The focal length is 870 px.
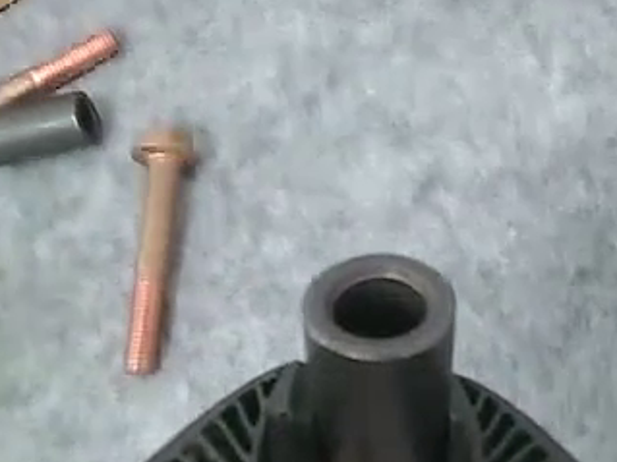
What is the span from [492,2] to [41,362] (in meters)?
0.18

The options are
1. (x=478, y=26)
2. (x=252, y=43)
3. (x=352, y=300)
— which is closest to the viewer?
(x=352, y=300)

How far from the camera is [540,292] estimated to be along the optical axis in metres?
0.23

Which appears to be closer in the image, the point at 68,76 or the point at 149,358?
the point at 149,358

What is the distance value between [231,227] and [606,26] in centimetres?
13.1

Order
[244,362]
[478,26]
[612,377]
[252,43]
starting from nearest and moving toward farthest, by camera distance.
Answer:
1. [612,377]
2. [244,362]
3. [478,26]
4. [252,43]

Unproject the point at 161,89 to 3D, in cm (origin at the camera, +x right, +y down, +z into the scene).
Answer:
(-4.8, -4.6, 29.9)

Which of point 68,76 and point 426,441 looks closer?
point 426,441

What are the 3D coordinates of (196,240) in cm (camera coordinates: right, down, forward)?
(-3.4, 0.3, 27.3)

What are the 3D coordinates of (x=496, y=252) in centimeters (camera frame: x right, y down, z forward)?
(5.3, 0.6, 24.3)

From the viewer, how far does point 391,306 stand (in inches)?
4.26

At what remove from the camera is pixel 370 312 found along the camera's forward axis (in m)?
0.11

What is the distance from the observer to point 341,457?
0.11 m

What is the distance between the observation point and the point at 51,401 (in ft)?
0.87

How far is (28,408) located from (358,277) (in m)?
0.19

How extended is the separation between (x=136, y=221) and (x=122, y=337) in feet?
0.12

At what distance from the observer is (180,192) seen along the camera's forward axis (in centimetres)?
28.1

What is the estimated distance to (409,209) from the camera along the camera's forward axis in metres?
0.26

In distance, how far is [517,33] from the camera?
0.27m

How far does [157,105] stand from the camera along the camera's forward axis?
11.69 inches

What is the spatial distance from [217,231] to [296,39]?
0.07 m

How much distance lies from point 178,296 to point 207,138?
53 mm

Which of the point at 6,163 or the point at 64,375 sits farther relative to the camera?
the point at 6,163
